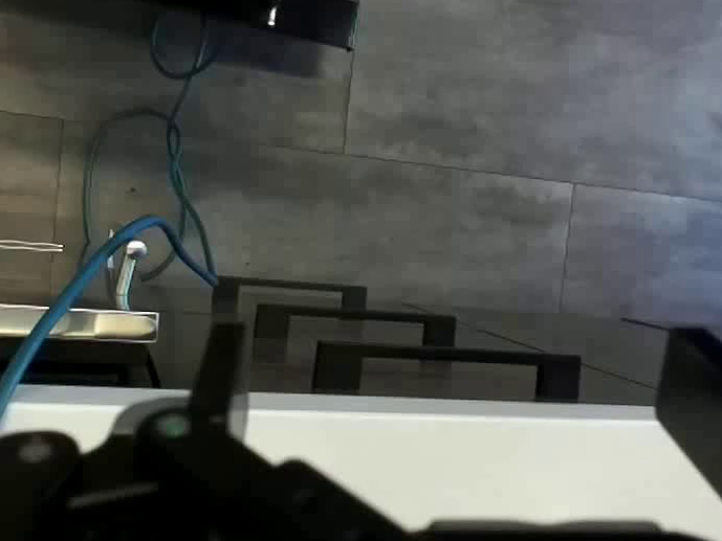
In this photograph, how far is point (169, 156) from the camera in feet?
3.924

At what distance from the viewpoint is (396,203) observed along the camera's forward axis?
4.379 ft

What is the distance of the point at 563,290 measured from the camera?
4.780ft

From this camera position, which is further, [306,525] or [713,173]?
[713,173]

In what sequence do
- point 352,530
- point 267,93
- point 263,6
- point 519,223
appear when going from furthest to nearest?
point 519,223 → point 267,93 → point 263,6 → point 352,530

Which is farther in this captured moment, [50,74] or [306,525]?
[50,74]

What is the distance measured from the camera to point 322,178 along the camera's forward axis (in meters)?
1.288

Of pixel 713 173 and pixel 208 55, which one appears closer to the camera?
pixel 208 55

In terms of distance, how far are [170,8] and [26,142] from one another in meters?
0.302

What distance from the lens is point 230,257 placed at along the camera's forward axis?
125.0cm

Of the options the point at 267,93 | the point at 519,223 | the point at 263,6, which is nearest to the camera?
the point at 263,6

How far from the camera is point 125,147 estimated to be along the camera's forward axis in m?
1.174

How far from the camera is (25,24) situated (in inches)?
43.78

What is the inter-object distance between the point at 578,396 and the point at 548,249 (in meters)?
0.847

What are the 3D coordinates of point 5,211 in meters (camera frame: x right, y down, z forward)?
(-0.537, -0.089, 1.127)

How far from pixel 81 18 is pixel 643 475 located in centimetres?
101.2

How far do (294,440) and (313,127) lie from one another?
0.911 m

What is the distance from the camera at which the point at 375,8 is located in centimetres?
129.2

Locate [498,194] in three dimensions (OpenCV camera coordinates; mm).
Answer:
(243, -137, 1396)

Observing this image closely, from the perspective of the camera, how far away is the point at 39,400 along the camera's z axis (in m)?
0.390

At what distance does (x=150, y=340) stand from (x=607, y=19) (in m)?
1.229

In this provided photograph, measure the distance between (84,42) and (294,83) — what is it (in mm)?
334

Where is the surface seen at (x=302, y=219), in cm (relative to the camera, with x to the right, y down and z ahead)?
(-10.0, -8.6, 128.4)
